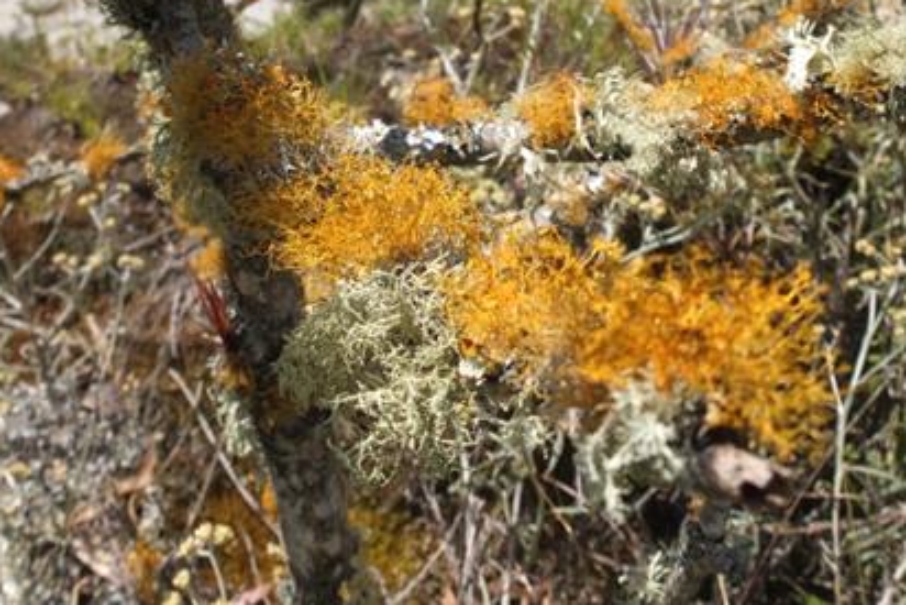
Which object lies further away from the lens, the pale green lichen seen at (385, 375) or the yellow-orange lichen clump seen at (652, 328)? The pale green lichen.
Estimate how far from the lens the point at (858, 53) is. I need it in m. 0.410 metres.
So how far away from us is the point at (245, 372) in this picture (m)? 0.479 metres.
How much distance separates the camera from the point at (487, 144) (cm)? 45.1 centimetres.
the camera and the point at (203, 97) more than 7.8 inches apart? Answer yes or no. Yes.
